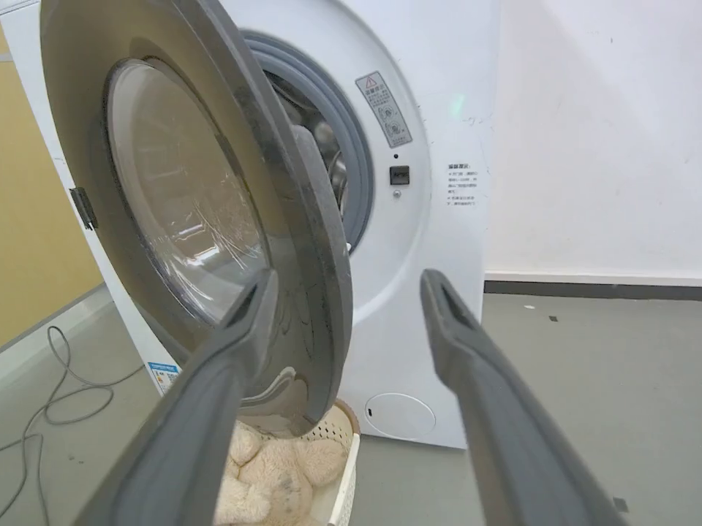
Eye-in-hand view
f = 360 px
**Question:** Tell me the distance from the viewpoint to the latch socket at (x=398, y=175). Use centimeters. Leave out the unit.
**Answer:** 41.0

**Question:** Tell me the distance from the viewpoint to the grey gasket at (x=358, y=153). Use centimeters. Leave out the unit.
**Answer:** 40.8

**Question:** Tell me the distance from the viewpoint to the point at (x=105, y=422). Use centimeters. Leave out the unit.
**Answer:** 73.1

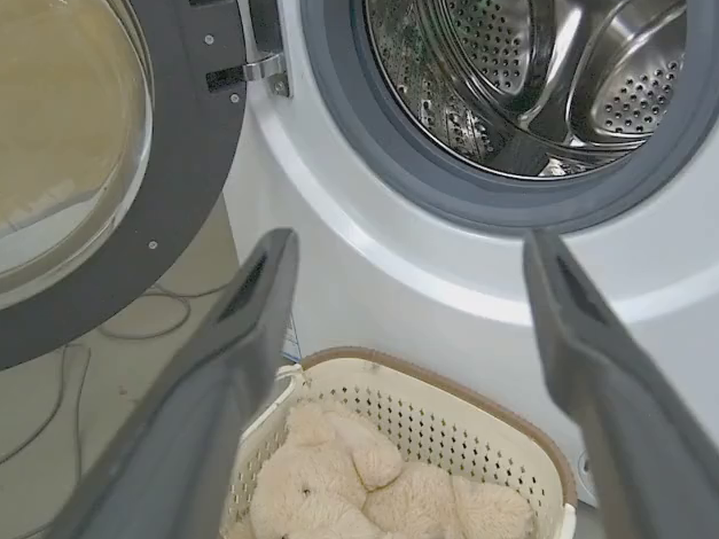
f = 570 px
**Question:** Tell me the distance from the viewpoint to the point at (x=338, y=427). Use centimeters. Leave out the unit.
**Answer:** 56.3

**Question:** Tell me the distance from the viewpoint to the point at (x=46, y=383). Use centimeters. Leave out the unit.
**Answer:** 82.2

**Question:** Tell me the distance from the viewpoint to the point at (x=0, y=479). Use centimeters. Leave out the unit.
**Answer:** 70.0

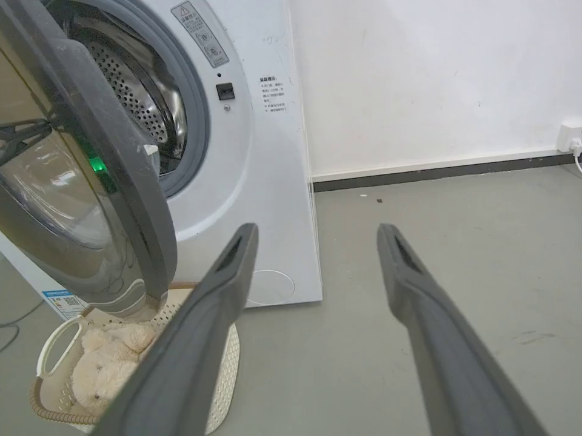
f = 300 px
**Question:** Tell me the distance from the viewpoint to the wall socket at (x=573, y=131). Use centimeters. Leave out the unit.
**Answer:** 88.5

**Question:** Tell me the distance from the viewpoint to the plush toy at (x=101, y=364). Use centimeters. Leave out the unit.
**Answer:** 47.7

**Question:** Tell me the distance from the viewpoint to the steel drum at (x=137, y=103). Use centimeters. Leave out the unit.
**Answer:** 80.4

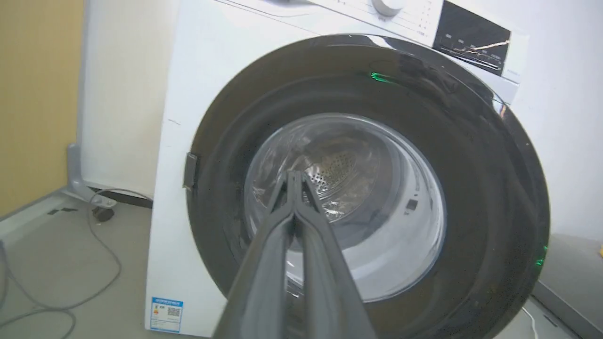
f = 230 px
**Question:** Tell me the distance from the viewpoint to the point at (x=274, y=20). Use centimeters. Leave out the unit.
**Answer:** 34.0

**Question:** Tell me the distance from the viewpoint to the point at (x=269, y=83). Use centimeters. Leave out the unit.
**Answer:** 31.7

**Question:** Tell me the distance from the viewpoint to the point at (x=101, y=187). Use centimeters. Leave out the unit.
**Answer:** 92.8

